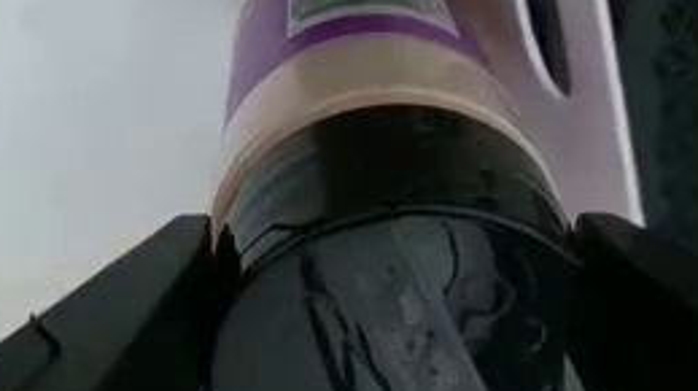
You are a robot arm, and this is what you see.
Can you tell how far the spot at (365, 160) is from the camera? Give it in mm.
91mm

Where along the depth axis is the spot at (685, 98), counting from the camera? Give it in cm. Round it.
52cm

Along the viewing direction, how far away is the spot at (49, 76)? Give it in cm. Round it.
19cm

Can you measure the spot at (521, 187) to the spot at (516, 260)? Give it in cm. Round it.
1cm

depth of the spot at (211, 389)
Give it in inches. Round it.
4in

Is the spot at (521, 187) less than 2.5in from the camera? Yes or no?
No

